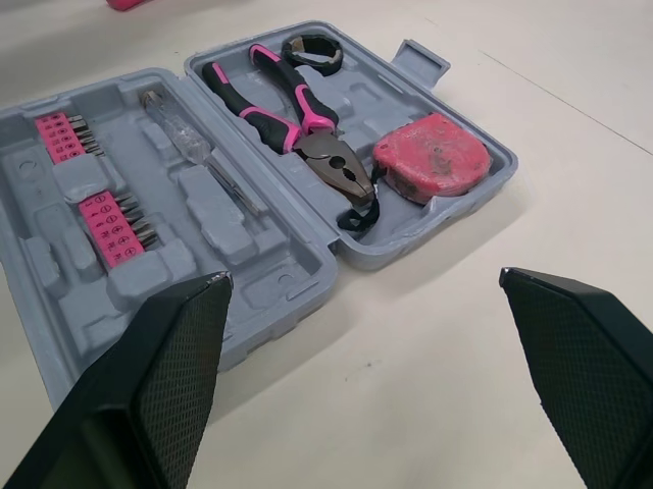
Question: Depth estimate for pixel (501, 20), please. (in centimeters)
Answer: Around 38.3 centimeters

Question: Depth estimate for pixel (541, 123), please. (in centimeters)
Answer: Around 28.5 centimeters

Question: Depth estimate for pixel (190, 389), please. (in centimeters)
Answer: Around 7.2 centimeters

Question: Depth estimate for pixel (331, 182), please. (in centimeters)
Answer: Around 22.0 centimeters

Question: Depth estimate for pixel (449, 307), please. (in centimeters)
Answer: Around 19.0 centimeters

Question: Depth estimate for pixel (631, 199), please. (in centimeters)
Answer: Around 24.3 centimeters

